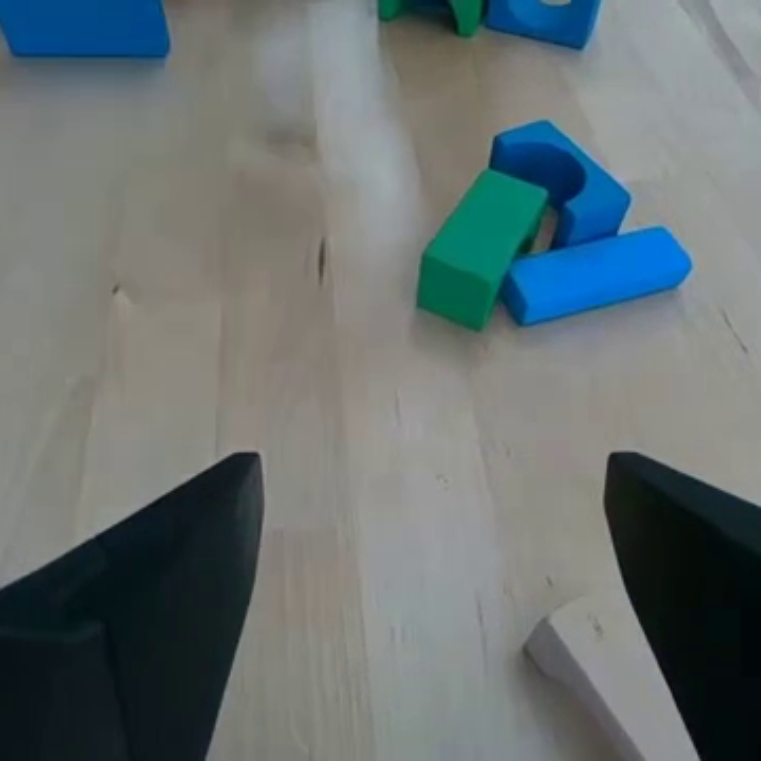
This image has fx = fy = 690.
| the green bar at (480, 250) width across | 32 millimetres |
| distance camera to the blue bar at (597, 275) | 275 millimetres |
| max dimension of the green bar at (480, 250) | 67 millimetres |
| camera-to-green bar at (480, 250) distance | 263 millimetres |
